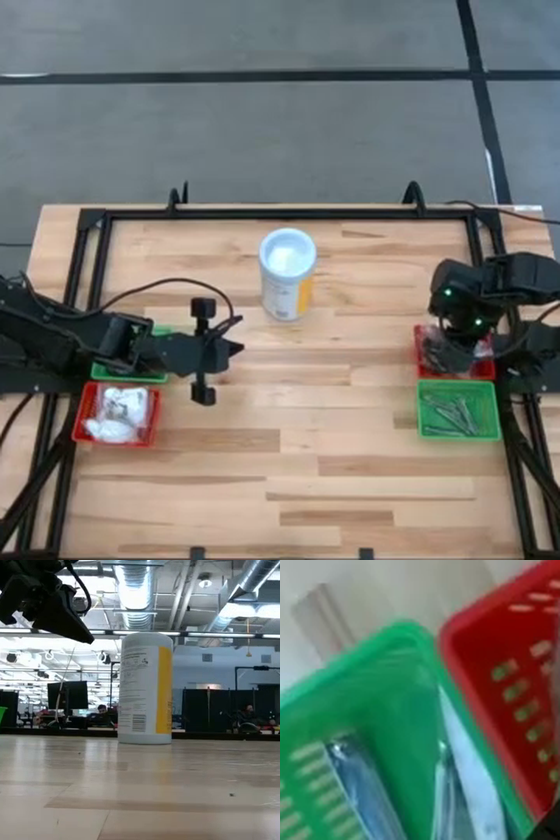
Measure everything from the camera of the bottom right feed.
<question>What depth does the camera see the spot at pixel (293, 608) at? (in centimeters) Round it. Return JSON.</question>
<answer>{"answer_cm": 26}</answer>
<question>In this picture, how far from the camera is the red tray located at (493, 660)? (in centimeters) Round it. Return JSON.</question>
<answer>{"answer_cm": 17}</answer>
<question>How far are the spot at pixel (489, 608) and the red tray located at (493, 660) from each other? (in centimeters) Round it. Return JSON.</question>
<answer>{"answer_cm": 2}</answer>
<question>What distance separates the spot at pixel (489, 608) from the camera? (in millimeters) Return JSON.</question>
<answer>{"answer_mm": 157}</answer>
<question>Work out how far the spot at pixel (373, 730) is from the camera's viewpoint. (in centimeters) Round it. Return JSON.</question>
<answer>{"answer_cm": 26}</answer>
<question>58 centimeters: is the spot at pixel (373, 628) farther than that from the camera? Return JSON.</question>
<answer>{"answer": false}</answer>
